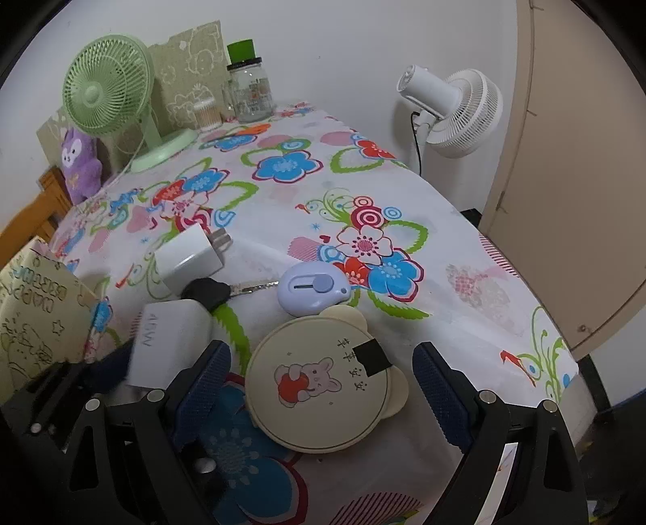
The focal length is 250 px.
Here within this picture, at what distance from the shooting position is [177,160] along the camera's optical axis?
0.356 metres

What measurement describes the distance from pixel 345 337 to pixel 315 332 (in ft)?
0.048

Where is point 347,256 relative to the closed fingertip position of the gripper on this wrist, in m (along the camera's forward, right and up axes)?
(0.038, 0.017, 0.050)

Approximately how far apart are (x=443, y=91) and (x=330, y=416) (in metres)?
0.676

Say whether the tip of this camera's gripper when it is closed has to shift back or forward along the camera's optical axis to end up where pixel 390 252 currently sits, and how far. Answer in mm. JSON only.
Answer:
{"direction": "forward", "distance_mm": 41}

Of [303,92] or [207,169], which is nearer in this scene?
[207,169]

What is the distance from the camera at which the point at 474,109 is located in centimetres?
38.7

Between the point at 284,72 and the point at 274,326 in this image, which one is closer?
the point at 274,326

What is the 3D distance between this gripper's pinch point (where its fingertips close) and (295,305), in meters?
0.030

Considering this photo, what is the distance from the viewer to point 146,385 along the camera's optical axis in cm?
9.9

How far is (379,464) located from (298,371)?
6.1 cm

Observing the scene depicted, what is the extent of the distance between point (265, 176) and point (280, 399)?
0.766ft

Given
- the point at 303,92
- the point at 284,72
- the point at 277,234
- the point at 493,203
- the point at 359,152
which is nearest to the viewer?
the point at 277,234

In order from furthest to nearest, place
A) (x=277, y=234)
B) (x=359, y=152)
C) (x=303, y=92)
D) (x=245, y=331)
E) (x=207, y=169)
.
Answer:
(x=303, y=92) → (x=207, y=169) → (x=359, y=152) → (x=277, y=234) → (x=245, y=331)

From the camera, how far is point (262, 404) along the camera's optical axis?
3.86 inches

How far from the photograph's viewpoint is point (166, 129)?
459mm

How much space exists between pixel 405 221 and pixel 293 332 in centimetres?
12.9

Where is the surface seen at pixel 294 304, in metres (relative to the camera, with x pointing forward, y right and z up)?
(0.144, -0.015, -0.016)

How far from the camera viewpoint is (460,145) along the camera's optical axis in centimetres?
47.0

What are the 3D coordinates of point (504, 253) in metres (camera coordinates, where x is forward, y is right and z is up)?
(1.023, 0.943, 0.121)

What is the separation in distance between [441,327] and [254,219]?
170 mm

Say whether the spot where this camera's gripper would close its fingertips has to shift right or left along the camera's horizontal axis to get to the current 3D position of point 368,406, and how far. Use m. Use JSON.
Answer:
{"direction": "right", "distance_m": 0.018}

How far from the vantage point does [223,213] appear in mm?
220

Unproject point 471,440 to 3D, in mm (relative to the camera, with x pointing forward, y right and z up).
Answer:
(53, 45, -49)

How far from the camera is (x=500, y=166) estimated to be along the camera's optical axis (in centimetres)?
83.5

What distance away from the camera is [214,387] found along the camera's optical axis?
88mm

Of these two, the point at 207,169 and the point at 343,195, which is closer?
the point at 343,195
